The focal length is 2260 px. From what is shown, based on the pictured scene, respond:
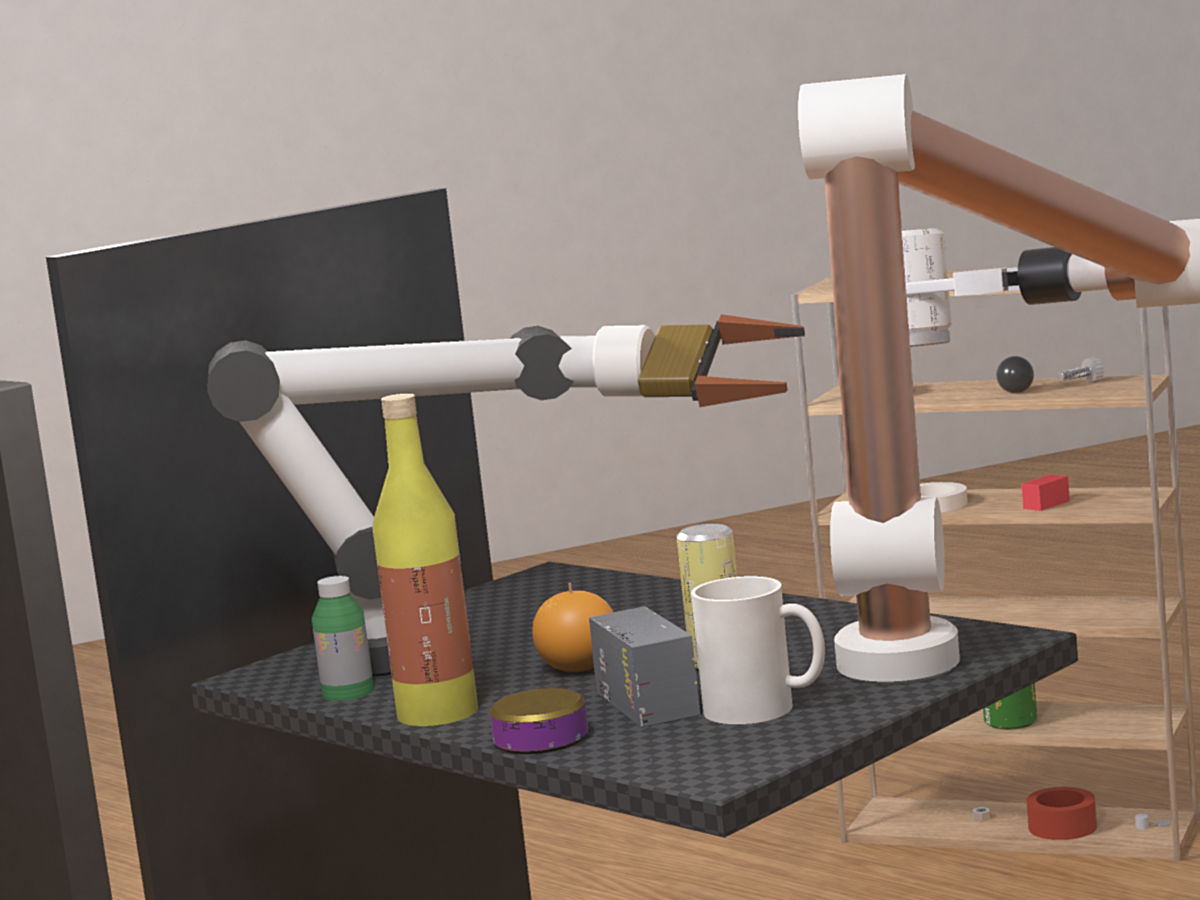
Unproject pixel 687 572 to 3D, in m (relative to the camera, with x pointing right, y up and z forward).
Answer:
(0.082, -0.115, 2.134)

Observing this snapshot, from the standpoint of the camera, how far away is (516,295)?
5695mm

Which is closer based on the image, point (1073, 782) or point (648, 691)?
point (648, 691)

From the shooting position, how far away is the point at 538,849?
3758mm

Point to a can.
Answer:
[539, 721]

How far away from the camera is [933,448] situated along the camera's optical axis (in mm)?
6195

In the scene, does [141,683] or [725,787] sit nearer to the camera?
[725,787]

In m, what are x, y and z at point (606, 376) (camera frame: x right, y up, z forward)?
(0.007, 0.076, 2.341)

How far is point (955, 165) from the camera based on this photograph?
2.08 m

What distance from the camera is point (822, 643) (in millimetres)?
1984

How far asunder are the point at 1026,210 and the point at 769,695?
53.5cm

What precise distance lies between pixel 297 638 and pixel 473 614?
22.3cm

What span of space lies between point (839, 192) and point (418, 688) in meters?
0.59

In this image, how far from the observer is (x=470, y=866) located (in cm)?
275.1

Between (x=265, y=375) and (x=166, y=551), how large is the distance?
0.32 m

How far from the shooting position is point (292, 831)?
255.3 cm

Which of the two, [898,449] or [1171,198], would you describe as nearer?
[898,449]

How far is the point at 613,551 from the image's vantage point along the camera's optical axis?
575.1cm
